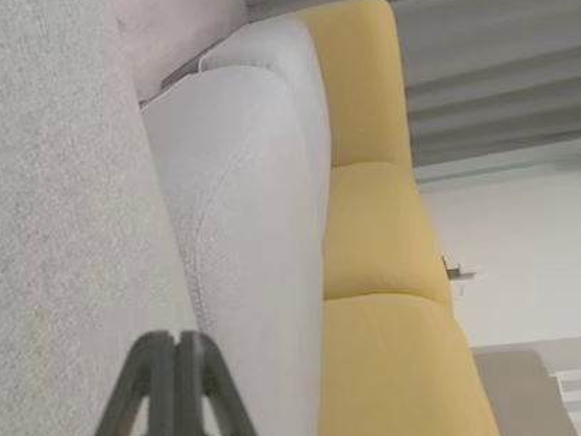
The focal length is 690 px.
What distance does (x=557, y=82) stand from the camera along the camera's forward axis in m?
3.706

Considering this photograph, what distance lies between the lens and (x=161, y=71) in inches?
73.59

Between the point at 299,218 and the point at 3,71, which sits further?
the point at 299,218

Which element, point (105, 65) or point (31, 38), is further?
point (105, 65)

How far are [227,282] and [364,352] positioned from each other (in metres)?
0.893

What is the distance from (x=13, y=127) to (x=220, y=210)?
0.495 meters

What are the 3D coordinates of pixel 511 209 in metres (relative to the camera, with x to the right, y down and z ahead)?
(0.887, -0.023, 3.025)

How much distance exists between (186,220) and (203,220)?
25 millimetres

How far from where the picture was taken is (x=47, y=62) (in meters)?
0.284

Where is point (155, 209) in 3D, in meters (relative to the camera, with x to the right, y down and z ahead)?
(-0.080, -0.005, 0.406)

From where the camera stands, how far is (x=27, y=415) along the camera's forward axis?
20.9cm

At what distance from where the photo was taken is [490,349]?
6.667 feet

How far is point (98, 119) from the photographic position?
330mm

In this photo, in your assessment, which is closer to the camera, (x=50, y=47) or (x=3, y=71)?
(x=3, y=71)

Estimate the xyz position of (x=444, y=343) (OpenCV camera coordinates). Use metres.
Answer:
(0.329, 0.274, 1.539)

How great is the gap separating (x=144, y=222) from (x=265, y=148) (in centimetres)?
71.2

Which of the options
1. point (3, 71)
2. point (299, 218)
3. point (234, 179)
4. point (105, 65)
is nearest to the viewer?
point (3, 71)

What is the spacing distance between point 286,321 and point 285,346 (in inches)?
2.19

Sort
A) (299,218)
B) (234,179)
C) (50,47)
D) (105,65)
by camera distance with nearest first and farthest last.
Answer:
1. (50,47)
2. (105,65)
3. (234,179)
4. (299,218)

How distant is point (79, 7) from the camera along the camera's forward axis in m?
0.344

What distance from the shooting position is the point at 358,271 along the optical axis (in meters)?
1.874

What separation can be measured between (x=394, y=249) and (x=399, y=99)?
1131mm

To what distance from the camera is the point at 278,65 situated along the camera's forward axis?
5.894 feet
